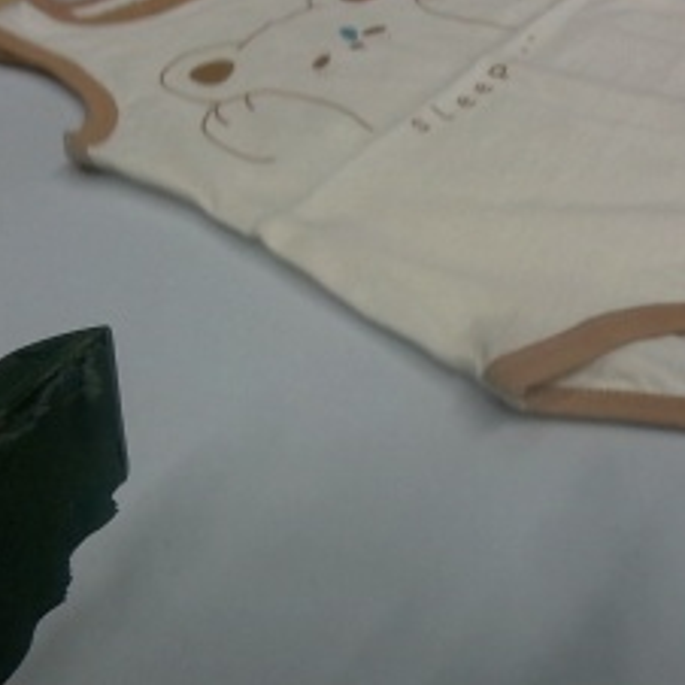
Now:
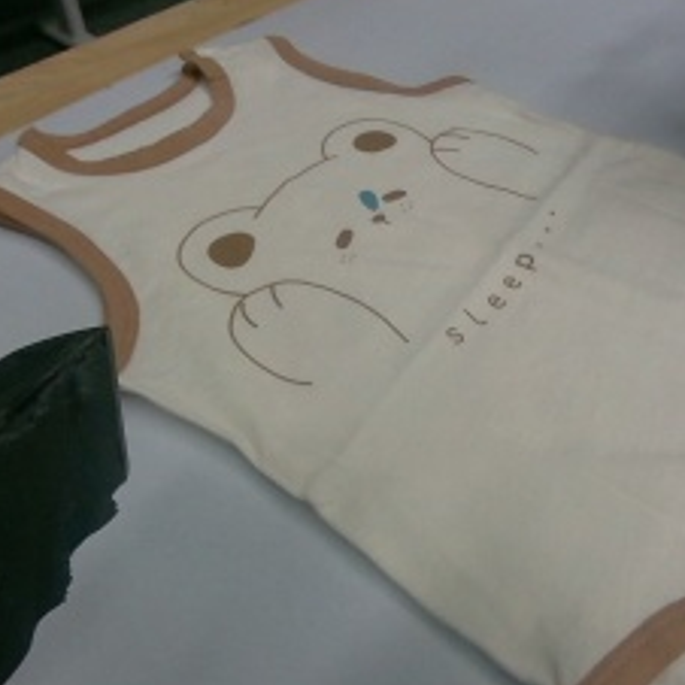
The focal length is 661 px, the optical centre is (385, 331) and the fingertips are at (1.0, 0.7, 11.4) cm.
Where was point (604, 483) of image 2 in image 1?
[557, 226]
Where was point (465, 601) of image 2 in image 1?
[403, 307]
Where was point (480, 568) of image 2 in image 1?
[421, 285]
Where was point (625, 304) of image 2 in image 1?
[597, 100]
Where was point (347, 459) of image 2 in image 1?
[299, 209]
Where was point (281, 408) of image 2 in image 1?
[241, 176]
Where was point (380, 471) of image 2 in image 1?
[331, 217]
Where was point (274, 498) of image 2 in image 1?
[226, 237]
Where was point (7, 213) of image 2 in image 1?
[7, 51]
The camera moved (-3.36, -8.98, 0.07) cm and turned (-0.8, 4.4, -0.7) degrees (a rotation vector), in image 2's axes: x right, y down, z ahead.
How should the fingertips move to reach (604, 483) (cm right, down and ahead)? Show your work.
Match in image 1: (557, 226)
Lens distortion: small
With the camera's turn undone = (557, 226) rotated by (0.8, -4.4, 0.7) degrees = (505, 220)
Shift in y = 220 - 483 = -263 px
Pixels from centre = 220 - 331 = -111 px
Depth = (focal length * move down - pixels from centre * move ahead) / shift = (661 * (-8.98) - (-111) * 0.07) / (-263) = (-5935.78 - (-7.77)) / (-263) = -5928.01 / (-263) = 22.5 cm
Right of the camera = (x - centre x) * depth / focal length = (604 - 385) * 22.5 / 661 = 7.5 cm
Down from the camera = (y - centre y) * depth / focal length = (483 - 331) * 22.5 / 661 = 5.2 cm
From the fingertips = (right, down, depth) - fingertips = (7.5, 5.2, 22.5) - (1.0, 0.7, 11.4) = (6.5, 4.5, 11.1) cm
Would the fingertips close on that exact spot? no
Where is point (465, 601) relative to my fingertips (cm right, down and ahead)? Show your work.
Match in image 1: (403, 307)
Lens distortion: small
With the camera's turn undone = (403, 307) rotated by (0.8, -4.4, 0.7) degrees = (353, 298)
Shift in y = 298 - 601 = -303 px
Pixels from centre = 298 - 331 = -33 px
Depth = (focal length * move down - pixels from centre * move ahead) / shift = (661 * (-8.98) - (-33) * 0.07) / (-303) = (-5935.78 - (-2.31)) / (-303) = -5933.47 / (-303) = 19.6 cm
Right of the camera = (x - centre x) * depth / focal length = (465 - 385) * 19.6 / 661 = 2.4 cm
Down from the camera = (y - centre y) * depth / focal length = (601 - 331) * 19.6 / 661 = 8.0 cm
From the fingertips = (right, down, depth) - fingertips = (2.4, 8.0, 19.6) - (1.0, 0.7, 11.4) = (1.4, 7.3, 8.2) cm
Would the fingertips close on that exact spot? no
